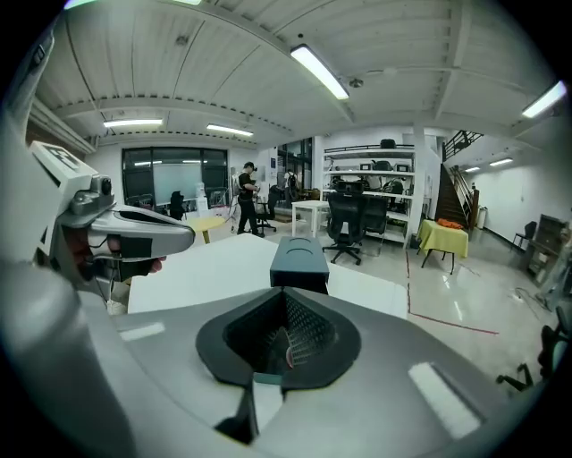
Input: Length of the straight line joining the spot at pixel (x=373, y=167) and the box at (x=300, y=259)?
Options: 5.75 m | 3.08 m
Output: 3.08 m
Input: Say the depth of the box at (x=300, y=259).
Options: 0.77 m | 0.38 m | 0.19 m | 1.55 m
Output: 0.38 m
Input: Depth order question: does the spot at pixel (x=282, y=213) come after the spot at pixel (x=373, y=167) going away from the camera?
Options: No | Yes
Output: Yes
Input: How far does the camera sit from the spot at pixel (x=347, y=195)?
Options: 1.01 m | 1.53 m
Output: 1.53 m
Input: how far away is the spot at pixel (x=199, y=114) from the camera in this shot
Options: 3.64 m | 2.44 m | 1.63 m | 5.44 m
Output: 2.44 m
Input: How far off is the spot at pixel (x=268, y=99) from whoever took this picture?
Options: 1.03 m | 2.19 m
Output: 2.19 m
